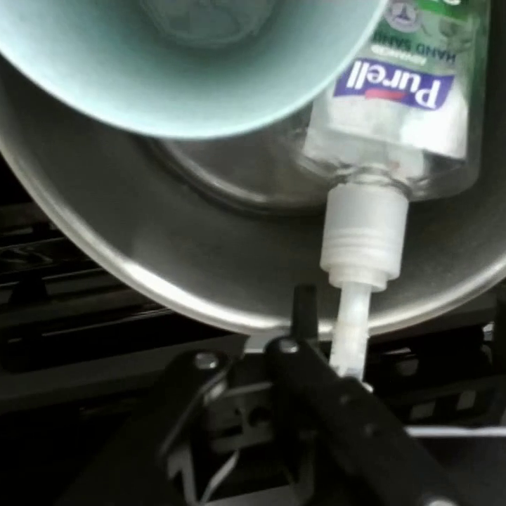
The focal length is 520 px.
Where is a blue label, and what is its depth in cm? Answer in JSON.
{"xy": [375, 79], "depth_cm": 17.2}
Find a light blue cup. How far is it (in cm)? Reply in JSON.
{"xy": [53, 37], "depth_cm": 11.8}
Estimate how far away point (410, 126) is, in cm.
17.6
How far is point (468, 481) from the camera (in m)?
0.085
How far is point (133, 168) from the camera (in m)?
0.197
